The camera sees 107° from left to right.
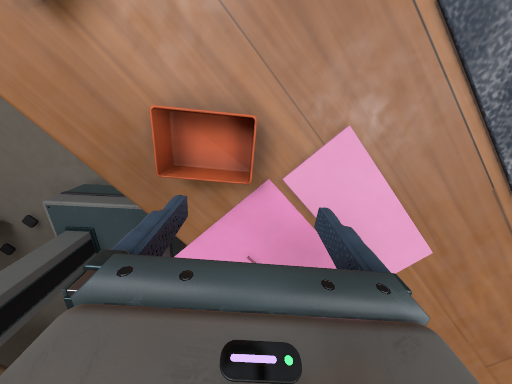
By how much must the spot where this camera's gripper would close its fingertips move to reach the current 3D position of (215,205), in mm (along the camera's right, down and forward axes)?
(-69, 7, 172)

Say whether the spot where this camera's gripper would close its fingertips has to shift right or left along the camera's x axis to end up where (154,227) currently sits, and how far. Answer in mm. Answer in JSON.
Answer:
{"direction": "left", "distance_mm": 57}

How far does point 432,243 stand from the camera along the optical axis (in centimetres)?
37.1

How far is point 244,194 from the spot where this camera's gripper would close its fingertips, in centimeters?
16.6

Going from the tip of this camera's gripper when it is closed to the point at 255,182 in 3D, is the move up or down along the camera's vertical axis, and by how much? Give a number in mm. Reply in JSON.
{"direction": "up", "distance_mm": 33}

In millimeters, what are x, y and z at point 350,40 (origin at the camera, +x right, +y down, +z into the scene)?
(124, -198, 247)

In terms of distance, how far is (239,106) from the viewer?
0.902 ft

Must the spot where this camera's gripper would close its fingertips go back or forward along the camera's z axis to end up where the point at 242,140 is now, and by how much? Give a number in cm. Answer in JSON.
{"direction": "forward", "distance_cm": 12.7}

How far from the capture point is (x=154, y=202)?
1.087ft

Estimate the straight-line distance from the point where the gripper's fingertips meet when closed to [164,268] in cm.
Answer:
10.1

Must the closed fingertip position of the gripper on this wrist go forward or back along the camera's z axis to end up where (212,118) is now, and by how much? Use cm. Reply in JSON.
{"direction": "forward", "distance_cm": 11.5}

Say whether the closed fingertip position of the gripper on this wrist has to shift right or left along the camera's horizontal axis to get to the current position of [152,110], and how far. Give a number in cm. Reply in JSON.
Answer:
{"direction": "left", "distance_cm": 12.2}

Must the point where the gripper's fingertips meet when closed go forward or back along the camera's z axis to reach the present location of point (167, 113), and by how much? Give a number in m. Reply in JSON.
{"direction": "forward", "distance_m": 0.105}

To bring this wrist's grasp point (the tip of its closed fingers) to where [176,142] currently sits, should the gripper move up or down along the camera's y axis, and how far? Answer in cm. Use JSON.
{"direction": "up", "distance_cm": 9.3}

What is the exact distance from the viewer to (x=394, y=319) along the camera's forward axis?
0.196 feet

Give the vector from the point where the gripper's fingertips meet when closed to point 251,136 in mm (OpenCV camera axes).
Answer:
(-4, -102, 125)

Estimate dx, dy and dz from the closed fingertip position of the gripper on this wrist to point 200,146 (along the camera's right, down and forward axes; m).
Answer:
(-0.084, -0.088, 0.130)

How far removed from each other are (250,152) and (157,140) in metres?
0.130

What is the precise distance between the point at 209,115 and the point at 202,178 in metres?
0.095

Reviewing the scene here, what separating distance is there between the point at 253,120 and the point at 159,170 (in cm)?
15.1
